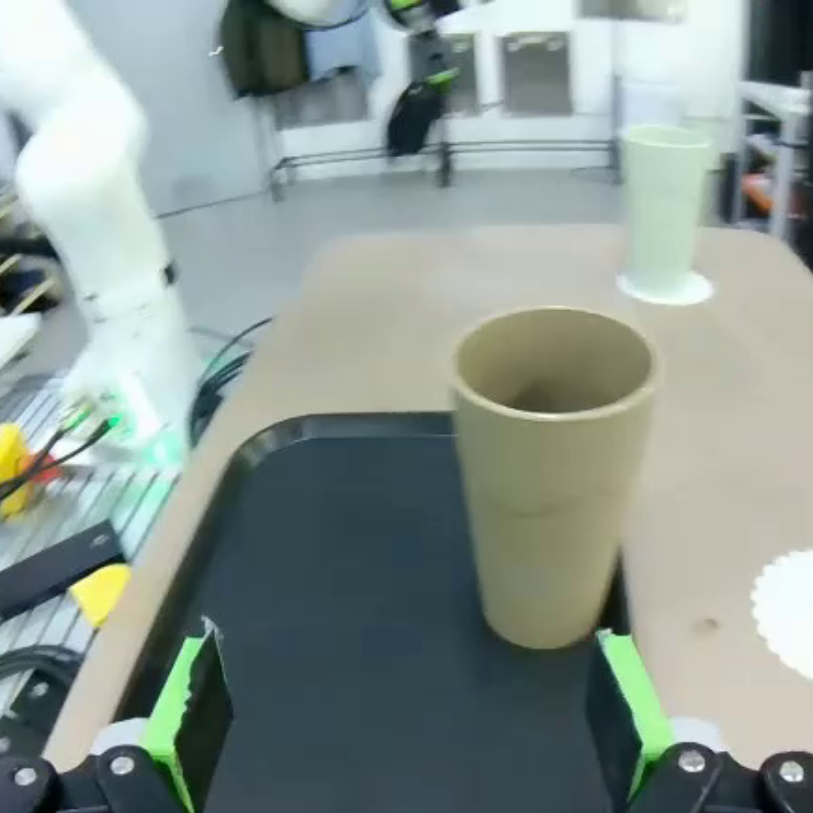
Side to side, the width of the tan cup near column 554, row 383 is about 0.073 m.
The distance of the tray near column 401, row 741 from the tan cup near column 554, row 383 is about 0.187 m.
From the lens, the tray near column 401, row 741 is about 0.310 m away.
